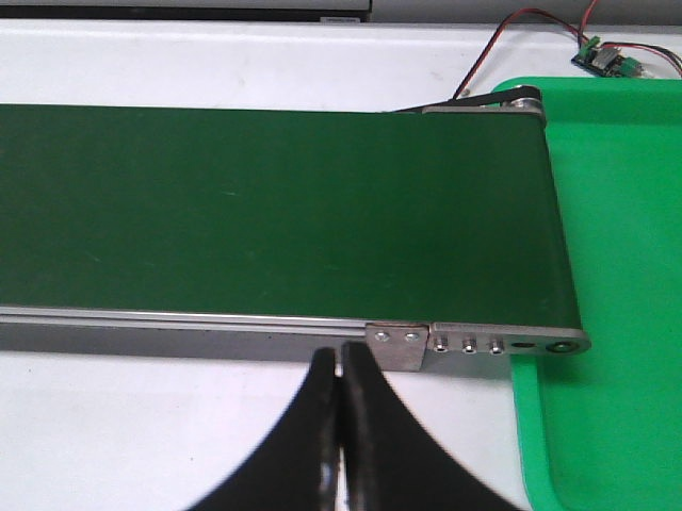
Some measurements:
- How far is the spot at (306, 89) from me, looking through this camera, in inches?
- Looks like 18.2 inches.
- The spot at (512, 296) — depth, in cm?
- The camera is 27.9 centimeters from the spot at (512, 296).
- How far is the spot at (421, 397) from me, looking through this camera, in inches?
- It's about 12.7 inches away.
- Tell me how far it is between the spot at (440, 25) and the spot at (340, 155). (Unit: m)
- It comes to 0.248 meters.
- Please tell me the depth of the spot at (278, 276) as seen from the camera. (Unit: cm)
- 28.9 centimeters.
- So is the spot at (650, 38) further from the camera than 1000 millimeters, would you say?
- no
